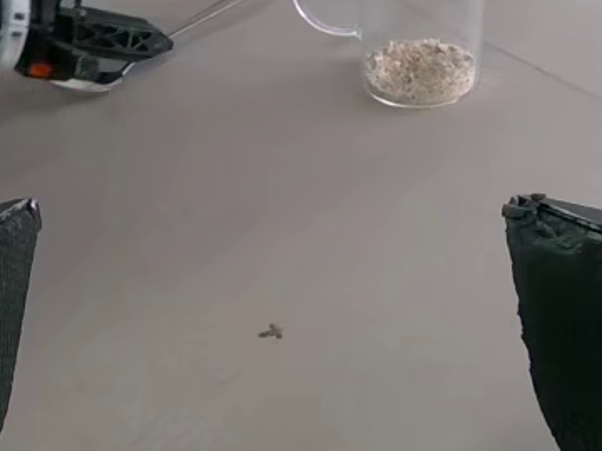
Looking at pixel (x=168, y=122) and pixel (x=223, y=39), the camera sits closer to pixel (x=168, y=122).
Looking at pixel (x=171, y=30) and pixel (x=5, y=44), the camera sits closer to pixel (x=5, y=44).
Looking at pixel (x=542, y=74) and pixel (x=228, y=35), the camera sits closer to pixel (x=542, y=74).
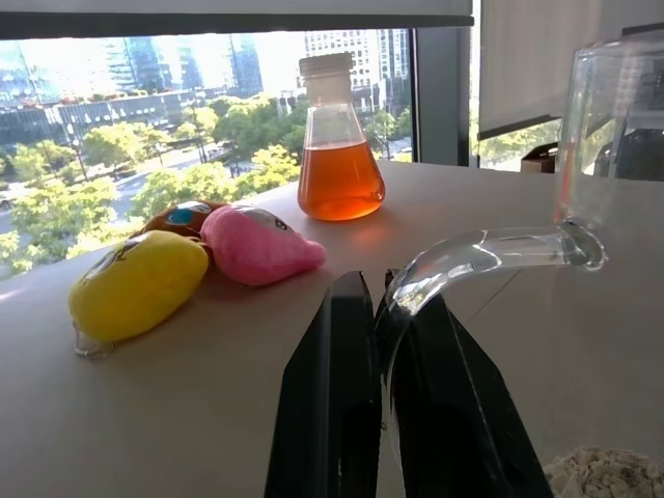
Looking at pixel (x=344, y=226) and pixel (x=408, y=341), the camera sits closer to pixel (x=408, y=341).
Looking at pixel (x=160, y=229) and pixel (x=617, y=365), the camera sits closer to pixel (x=617, y=365).
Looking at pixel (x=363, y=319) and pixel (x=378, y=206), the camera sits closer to pixel (x=363, y=319).
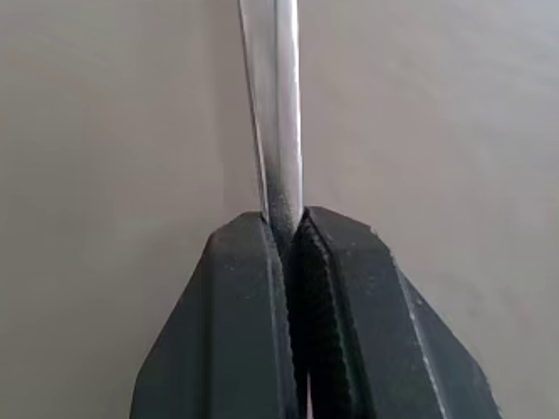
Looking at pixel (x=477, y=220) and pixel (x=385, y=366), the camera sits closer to pixel (x=385, y=366).
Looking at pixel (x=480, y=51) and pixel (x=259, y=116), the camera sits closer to pixel (x=259, y=116).
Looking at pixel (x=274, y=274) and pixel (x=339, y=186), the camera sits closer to pixel (x=274, y=274).
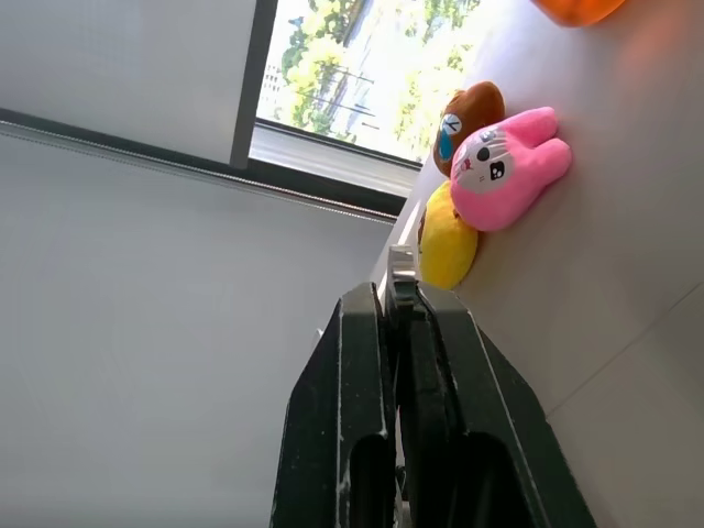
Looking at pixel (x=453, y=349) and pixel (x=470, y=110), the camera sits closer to pixel (x=453, y=349).
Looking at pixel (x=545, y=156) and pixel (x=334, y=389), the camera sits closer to pixel (x=334, y=389).
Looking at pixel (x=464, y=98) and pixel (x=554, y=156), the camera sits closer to pixel (x=554, y=156).
